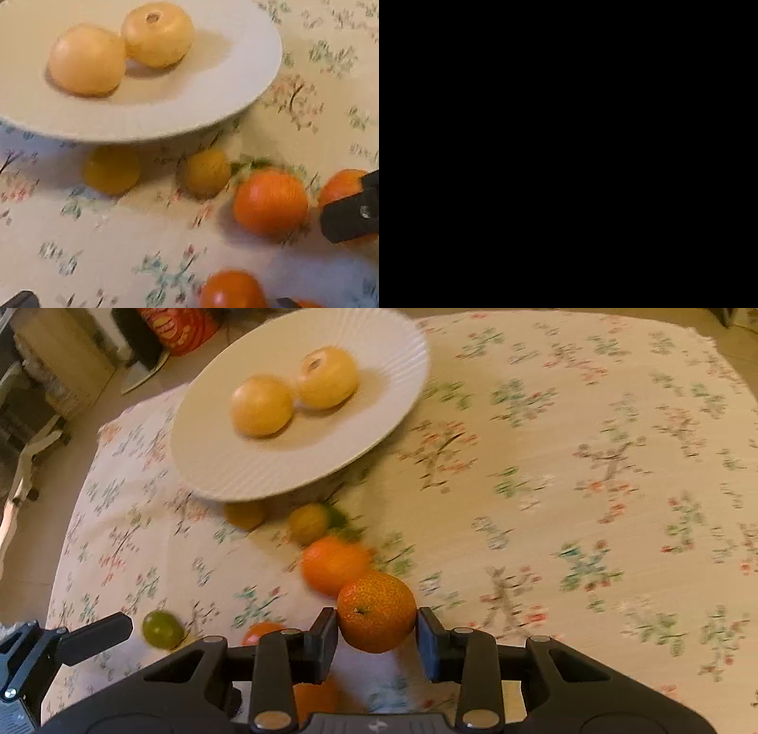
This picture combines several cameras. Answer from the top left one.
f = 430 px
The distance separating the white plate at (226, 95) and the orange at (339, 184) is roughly 9 centimeters.
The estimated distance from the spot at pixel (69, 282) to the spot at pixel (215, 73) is 16 centimeters.
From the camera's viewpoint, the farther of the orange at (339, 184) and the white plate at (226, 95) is the white plate.
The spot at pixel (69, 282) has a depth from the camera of 20 centimeters.
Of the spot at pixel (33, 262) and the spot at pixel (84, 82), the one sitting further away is the spot at pixel (84, 82).
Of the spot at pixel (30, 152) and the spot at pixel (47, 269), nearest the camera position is the spot at pixel (47, 269).
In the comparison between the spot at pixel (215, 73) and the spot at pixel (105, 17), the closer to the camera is the spot at pixel (215, 73).
